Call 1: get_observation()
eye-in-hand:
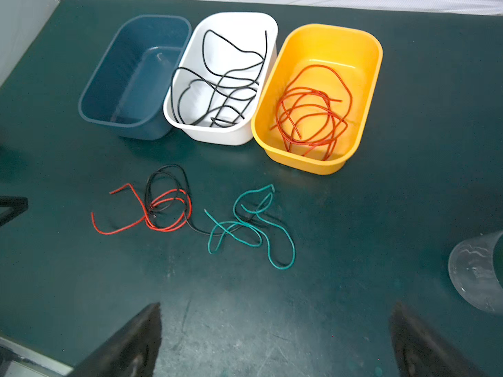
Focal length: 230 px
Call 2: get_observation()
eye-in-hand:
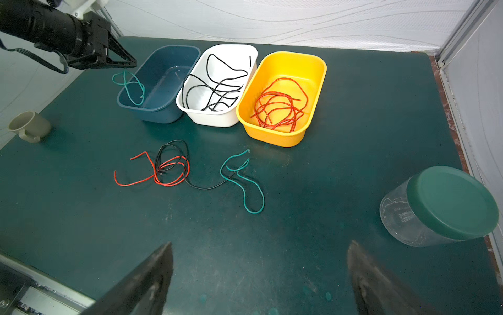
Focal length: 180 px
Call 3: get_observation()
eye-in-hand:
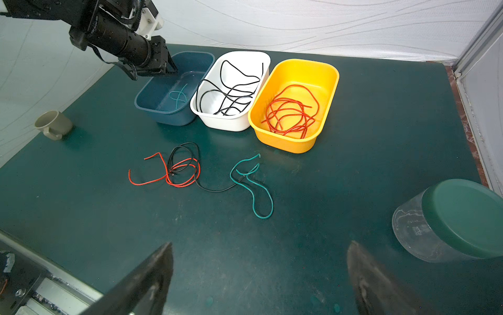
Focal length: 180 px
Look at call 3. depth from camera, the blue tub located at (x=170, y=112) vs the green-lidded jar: farther
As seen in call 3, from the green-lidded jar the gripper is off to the left.
